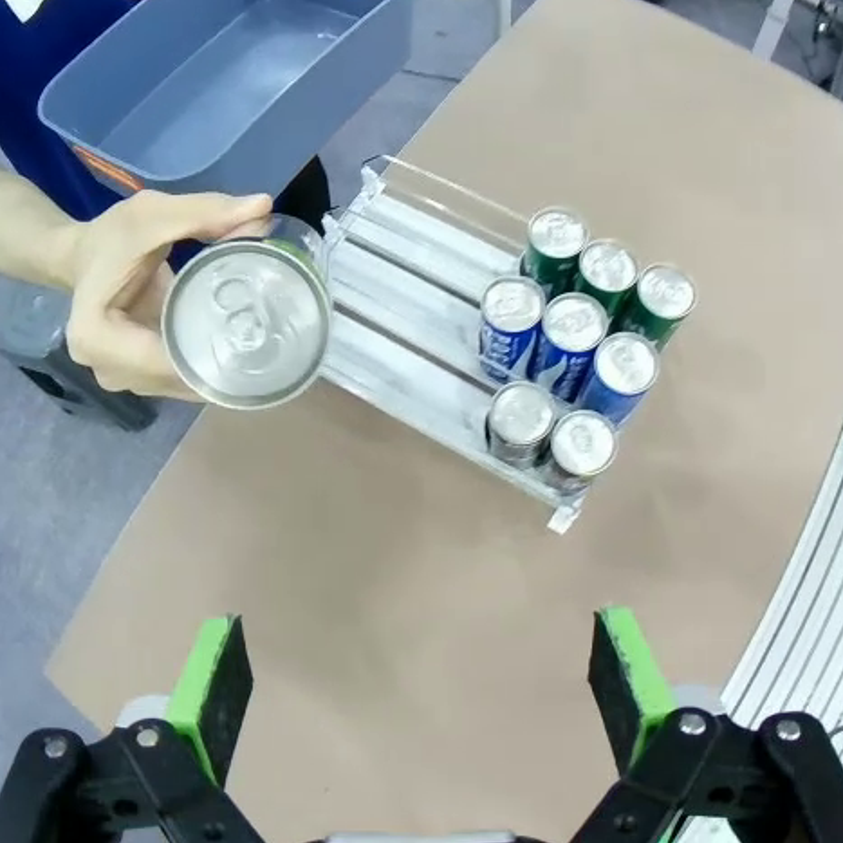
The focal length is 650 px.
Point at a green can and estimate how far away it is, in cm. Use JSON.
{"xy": [556, 231], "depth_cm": 53.2}
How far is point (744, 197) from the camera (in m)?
0.688
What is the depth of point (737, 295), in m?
0.655
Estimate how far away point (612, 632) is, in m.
0.127
